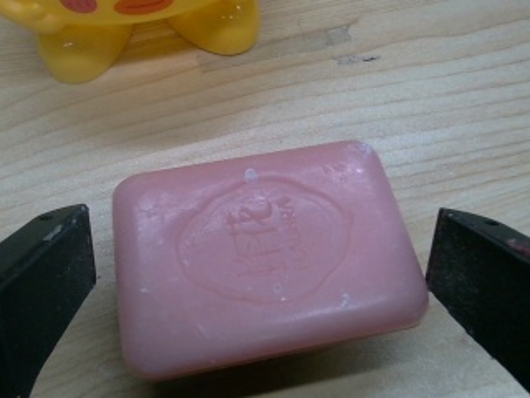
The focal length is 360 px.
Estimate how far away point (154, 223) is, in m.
0.092
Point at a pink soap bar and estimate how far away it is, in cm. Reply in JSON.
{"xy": [269, 269], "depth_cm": 8.8}
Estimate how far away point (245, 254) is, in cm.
8.9
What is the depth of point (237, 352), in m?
0.083
